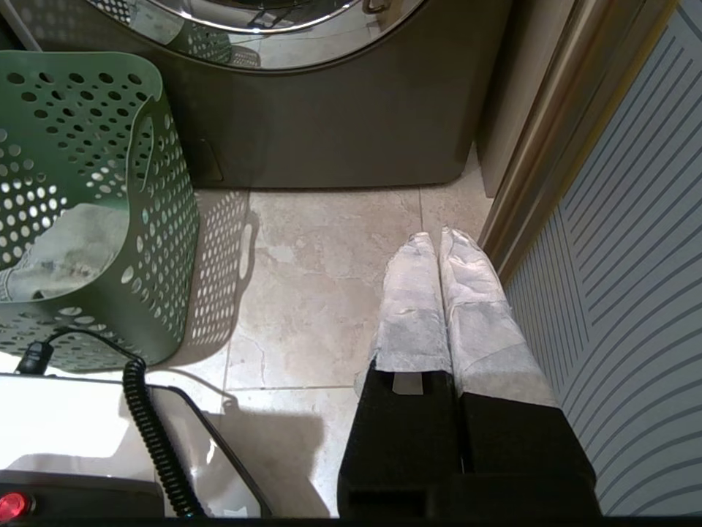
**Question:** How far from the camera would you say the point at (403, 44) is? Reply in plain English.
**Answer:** Along the camera's viewing axis, the point at (403, 44) is 0.64 m out.

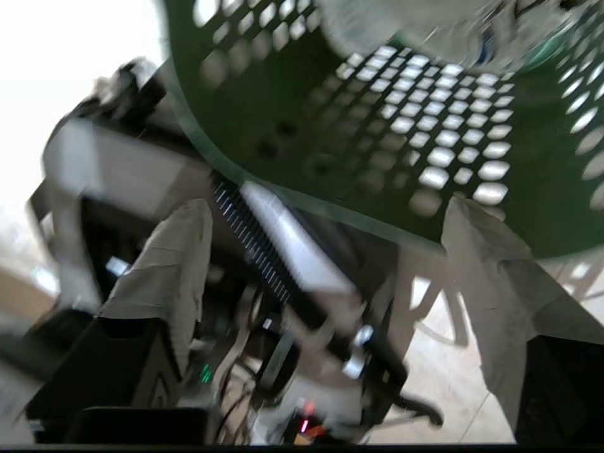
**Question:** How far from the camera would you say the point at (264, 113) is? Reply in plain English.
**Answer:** Along the camera's viewing axis, the point at (264, 113) is 0.34 m out.

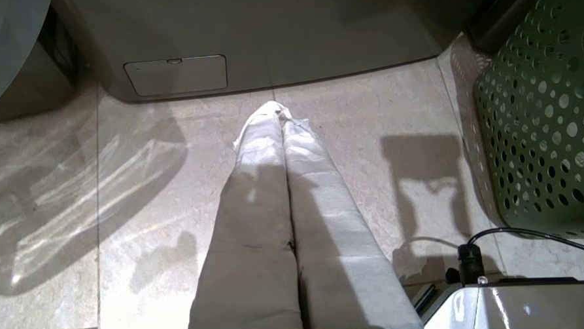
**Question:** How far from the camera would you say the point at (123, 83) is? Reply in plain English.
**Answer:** Along the camera's viewing axis, the point at (123, 83) is 0.68 m out.

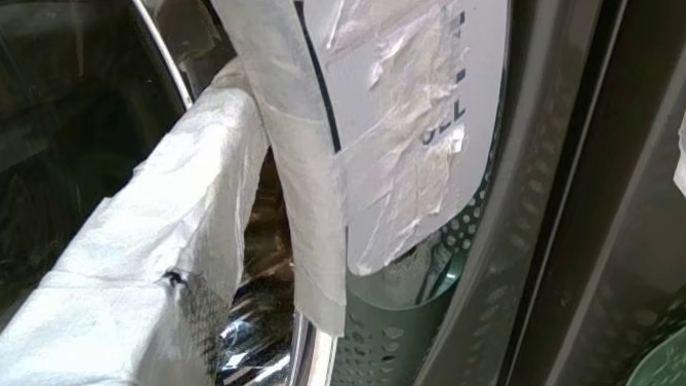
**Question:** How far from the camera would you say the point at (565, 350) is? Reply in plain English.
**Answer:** Along the camera's viewing axis, the point at (565, 350) is 0.40 m out.

